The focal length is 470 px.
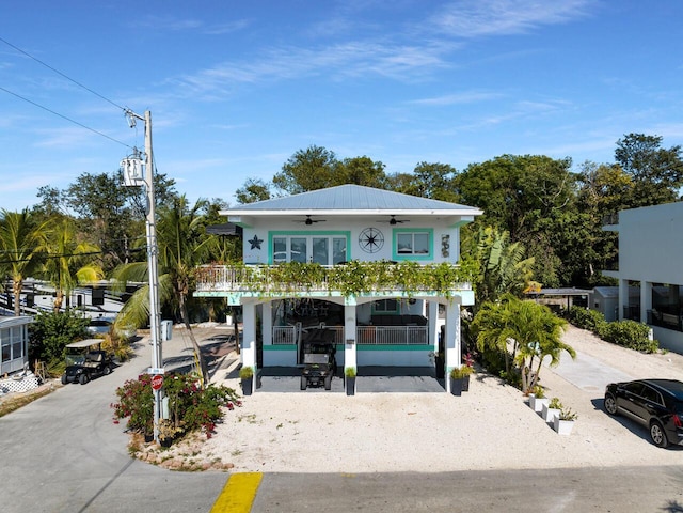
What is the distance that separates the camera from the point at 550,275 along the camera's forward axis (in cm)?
3769

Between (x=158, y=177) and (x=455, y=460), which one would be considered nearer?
(x=455, y=460)

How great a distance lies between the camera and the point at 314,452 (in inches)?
471

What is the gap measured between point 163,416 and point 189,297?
663 cm

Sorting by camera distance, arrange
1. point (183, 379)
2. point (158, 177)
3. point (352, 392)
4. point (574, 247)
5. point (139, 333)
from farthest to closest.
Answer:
point (158, 177) > point (574, 247) > point (139, 333) > point (352, 392) > point (183, 379)

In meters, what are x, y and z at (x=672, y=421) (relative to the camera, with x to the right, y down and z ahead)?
(8.27, 4.12, 11.78)

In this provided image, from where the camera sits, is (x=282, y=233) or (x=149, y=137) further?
(x=282, y=233)

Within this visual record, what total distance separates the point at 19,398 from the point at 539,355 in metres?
18.1

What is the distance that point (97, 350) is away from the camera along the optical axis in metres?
21.3

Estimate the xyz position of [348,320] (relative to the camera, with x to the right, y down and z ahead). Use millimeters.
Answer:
(246, 2249, 16719)

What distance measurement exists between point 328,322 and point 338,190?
18.9 feet

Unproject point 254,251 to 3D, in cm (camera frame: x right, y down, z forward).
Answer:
(-351, -19, 1903)

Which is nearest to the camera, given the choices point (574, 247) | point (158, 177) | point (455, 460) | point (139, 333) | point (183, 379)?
point (455, 460)

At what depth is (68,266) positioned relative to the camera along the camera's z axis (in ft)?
71.4

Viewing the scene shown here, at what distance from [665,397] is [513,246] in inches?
356

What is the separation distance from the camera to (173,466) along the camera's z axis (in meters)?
11.2

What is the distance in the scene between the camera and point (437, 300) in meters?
16.7

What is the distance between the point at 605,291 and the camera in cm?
3055

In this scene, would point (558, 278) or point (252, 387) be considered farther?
point (558, 278)

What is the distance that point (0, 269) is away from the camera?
1989cm

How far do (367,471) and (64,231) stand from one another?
713 inches

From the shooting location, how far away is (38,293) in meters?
30.7

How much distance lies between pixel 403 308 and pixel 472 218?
565 cm
